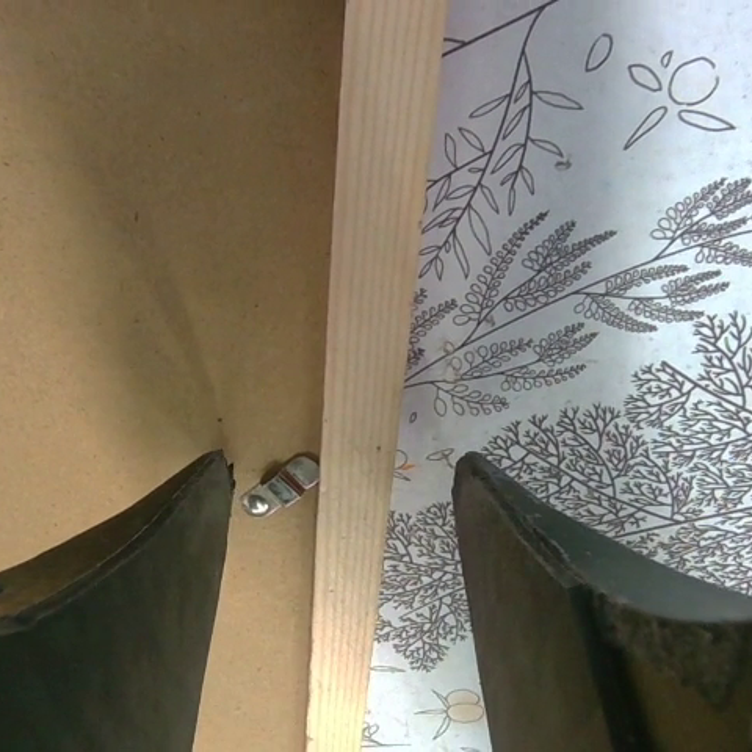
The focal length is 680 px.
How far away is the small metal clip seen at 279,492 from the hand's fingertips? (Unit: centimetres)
Approx. 1.8 cm.
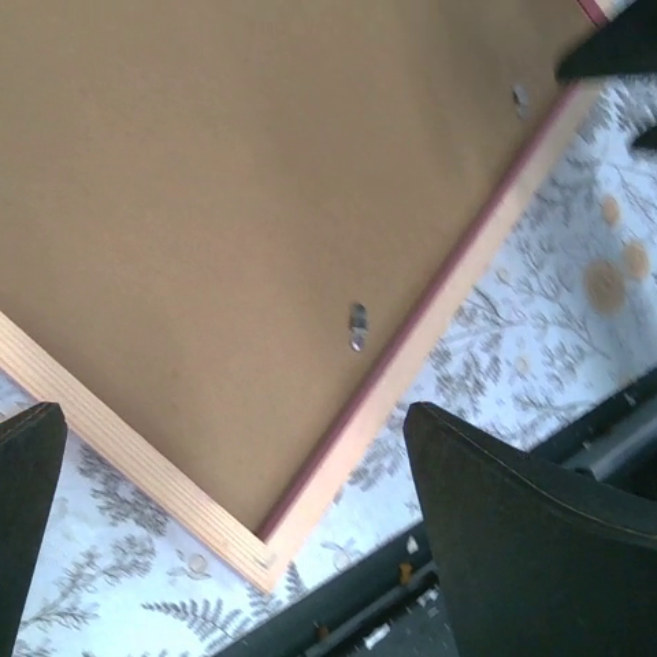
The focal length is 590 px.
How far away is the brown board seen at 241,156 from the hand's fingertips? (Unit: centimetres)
Approx. 16.8 cm.
